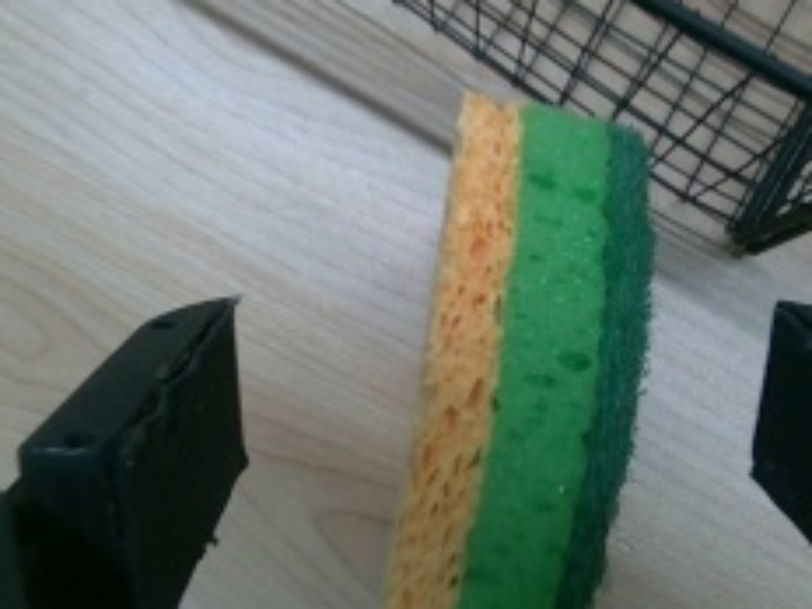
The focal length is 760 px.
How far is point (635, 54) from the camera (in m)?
0.200
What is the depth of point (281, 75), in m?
0.202
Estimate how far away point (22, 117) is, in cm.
20.2
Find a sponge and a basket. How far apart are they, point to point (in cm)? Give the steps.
Sponge: at (533, 358), depth: about 9.1 cm
Basket: at (792, 19), depth: about 20.0 cm
Difference in the image plane: about 11.6 cm
Depth difference = 20.0 - 9.1 = 10.9 cm
Total distance = sqrt(difference in the image plane^2 + depth difference^2) = sqrt(11.6^2 + 10.9^2) = 15.9 cm
